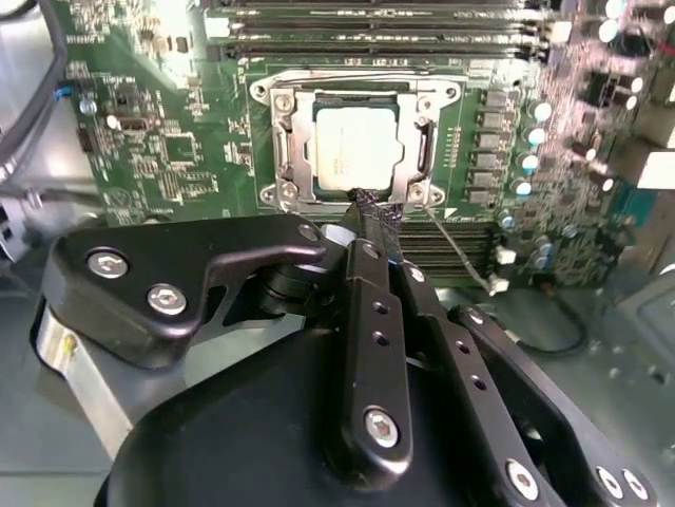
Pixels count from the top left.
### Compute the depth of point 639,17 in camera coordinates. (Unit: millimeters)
187 millimeters or so.

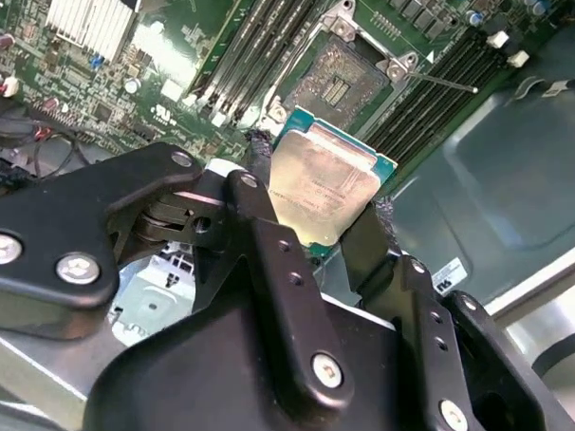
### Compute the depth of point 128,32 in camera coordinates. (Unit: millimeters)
246 millimeters or so.

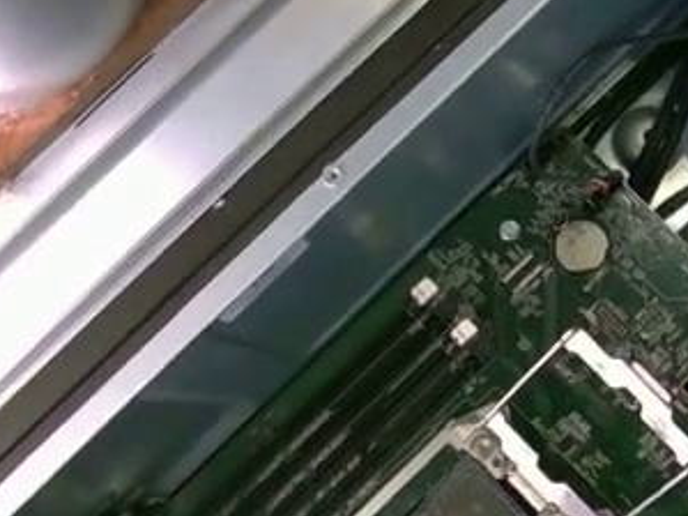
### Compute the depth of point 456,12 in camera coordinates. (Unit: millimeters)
205 millimeters or so.

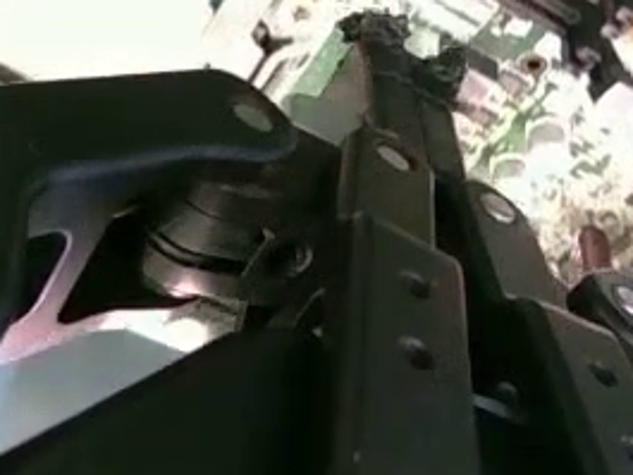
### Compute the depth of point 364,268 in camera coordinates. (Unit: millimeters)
91 millimeters or so.

